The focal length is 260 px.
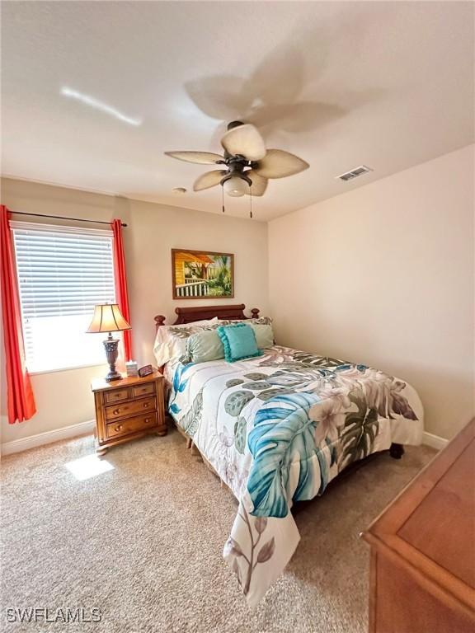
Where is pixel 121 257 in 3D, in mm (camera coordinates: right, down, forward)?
(-1272, -647, 2818)

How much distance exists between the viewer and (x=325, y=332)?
133 inches

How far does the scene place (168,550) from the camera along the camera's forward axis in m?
1.46

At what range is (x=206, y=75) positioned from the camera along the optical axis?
4.38 feet

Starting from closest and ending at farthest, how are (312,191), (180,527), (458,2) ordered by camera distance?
(458,2)
(180,527)
(312,191)

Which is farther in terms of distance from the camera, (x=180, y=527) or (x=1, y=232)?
(x=1, y=232)

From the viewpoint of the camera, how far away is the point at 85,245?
107 inches

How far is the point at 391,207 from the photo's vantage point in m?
2.60

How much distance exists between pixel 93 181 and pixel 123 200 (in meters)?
0.40

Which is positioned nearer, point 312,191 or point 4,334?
point 4,334

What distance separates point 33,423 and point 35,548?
1350 mm

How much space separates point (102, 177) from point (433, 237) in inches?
124

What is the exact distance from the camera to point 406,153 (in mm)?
2166

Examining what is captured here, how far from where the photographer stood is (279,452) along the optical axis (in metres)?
1.37

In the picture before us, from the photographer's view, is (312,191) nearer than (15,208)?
No

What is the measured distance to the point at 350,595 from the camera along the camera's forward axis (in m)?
1.24

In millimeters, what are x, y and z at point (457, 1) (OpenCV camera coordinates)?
(888, -1274, 1037)

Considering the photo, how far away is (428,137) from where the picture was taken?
6.38 feet

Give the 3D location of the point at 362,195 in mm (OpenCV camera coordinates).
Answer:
(1373, -1328, 2822)

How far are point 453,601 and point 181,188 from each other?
3119 mm

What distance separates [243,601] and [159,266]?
2.96m

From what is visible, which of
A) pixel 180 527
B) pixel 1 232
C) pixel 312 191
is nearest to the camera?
pixel 180 527

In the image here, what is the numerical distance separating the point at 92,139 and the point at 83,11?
3.09 feet
